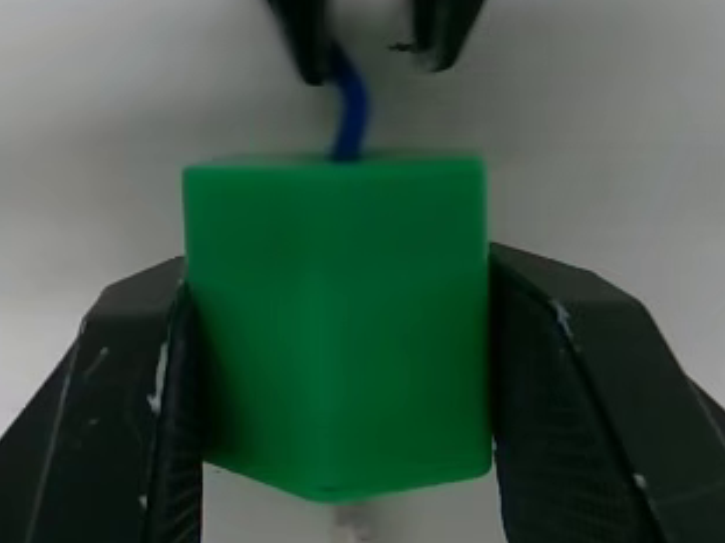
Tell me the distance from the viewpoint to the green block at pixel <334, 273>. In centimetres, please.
The range from the camera to the green block at pixel <334, 273> is 8 centimetres.
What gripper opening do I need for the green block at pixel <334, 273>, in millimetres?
For the green block at pixel <334, 273>, the width is 26 millimetres.
